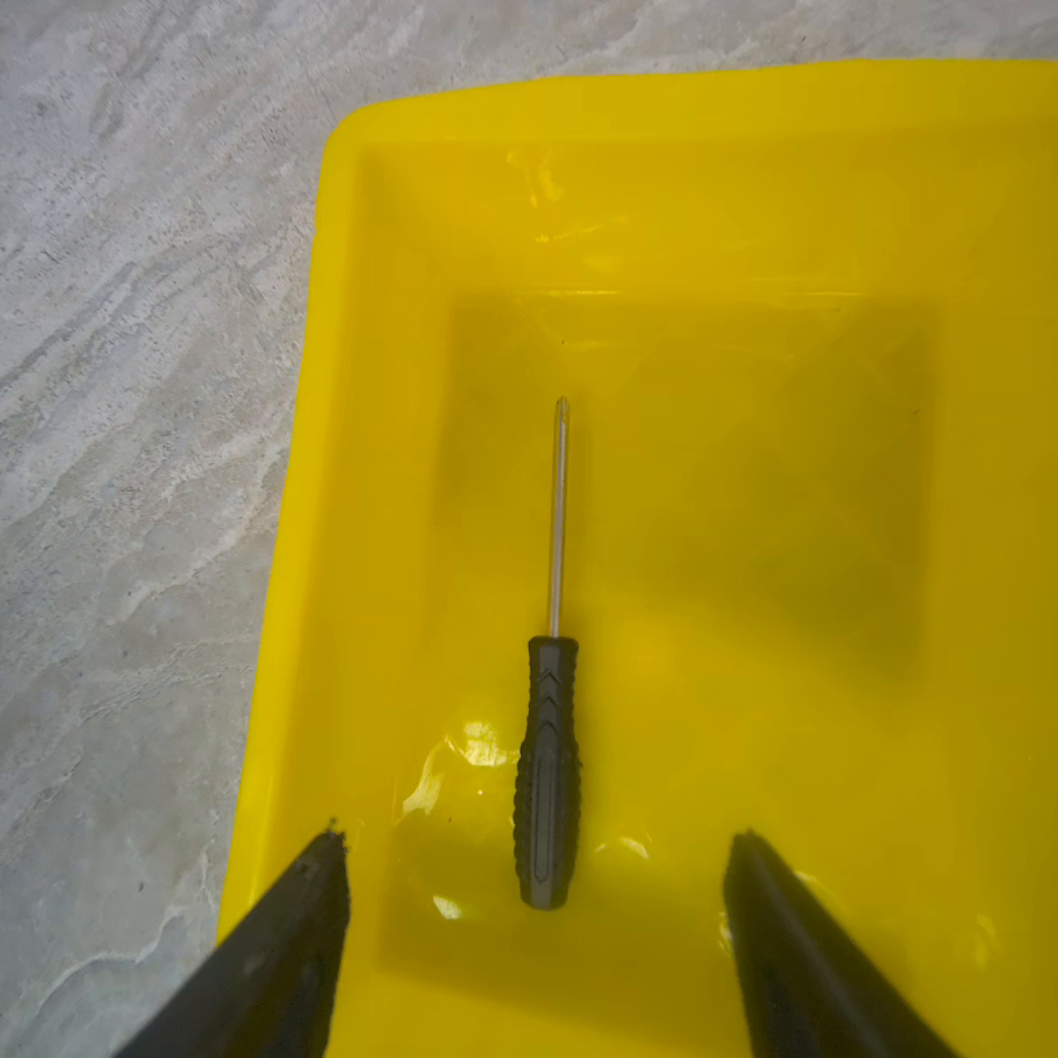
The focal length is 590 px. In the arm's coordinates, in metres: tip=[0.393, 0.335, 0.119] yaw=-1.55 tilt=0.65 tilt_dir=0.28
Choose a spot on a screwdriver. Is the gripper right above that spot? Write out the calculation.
Screwdriver: at (549, 765)
Spot straight below the gripper: (599, 745)
Gap right in the image ≈ -0.014 m
Gap up in the image ≈ -0.003 m
Image right, in the arm's axes = (cos(yaw), sin(yaw)) = (cos(-1.55), sin(-1.55)) = (0.021, -1.000)
Image up, in the arm's axes = (-sin(yaw), cos(yaw)) = (1.000, 0.021)
Move = gap right · image right + gap up · image up = -0.014 · (0.021, -1.000) + (-0.003) · (1.000, 0.021) = (-0.003, 0.014) m
Goal = tip + move = (0.393, 0.335) + (-0.003, 0.014) = (0.390, 0.349) m
Length of the move = √((-0.003)² + 0.014²) = 0.014 m
Lined up (within 0.02 m)? 0.014 < 0.02, so yes
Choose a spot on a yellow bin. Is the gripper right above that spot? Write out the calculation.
Yellow bin: at (825, 277)
Spot straight below the gripper: (599, 745)
Gap right in the image ≈ 0.069 m
Gap up in the image ≈ 0.127 m
Image right, in the arm's axes = (cos(yaw), sin(yaw)) = (cos(-1.55), sin(-1.55)) = (0.021, -1.000)
Image up, in the arm's axes = (-sin(yaw), cos(yaw)) = (1.000, 0.021)
Move = gap right · image right + gap up · image up = 0.069 · (0.021, -1.000) + 0.127 · (1.000, 0.021) = (0.128, -0.066) m
Goal = tip + move = (0.393, 0.335) + (0.128, -0.066) = (0.521, 0.269) m
Length of the move = √(0.128² + (-0.066)²) = 0.144 m
Lined up (within 0.02 m)? 0.144 ≥ 0.02, so no
